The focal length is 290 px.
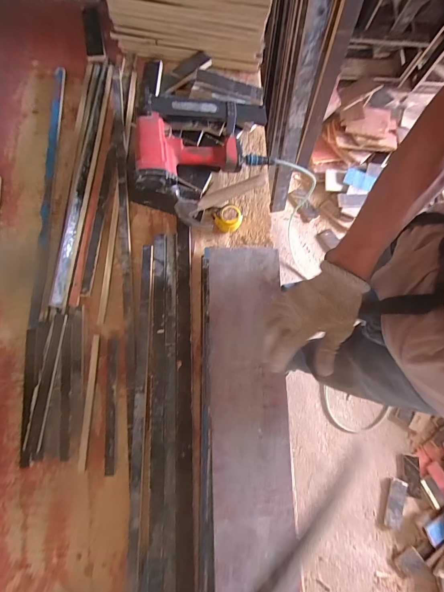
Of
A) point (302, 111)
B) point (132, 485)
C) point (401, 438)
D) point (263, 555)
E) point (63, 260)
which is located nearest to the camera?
point (263, 555)

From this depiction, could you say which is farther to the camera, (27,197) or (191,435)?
(27,197)

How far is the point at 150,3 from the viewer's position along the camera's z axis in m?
0.69

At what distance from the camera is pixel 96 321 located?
2.179ft

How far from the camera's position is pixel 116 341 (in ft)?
2.18

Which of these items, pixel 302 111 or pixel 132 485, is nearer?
pixel 132 485

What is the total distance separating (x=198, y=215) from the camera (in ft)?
2.31

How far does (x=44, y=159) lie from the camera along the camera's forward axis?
2.422 ft

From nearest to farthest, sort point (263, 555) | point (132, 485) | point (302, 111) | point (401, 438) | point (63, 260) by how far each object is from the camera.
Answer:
1. point (263, 555)
2. point (132, 485)
3. point (63, 260)
4. point (302, 111)
5. point (401, 438)

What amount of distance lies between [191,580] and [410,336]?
0.64 m

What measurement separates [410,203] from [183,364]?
517 millimetres

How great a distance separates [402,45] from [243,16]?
4.624ft

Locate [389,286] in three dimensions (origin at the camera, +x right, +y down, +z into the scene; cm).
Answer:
(26.8, -1.4, 45.8)

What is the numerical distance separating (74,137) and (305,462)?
57.45 inches

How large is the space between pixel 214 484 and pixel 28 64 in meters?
1.12

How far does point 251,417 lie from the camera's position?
57.6 centimetres

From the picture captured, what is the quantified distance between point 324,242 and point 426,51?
117.7 cm

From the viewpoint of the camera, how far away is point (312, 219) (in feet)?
4.94

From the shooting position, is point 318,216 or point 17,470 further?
point 318,216

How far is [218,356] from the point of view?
0.59 metres

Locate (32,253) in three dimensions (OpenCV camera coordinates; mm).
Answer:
(-462, -104, 699)

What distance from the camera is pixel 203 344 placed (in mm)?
671

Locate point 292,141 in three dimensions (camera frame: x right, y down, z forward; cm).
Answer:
(28.4, -62.1, 115.0)
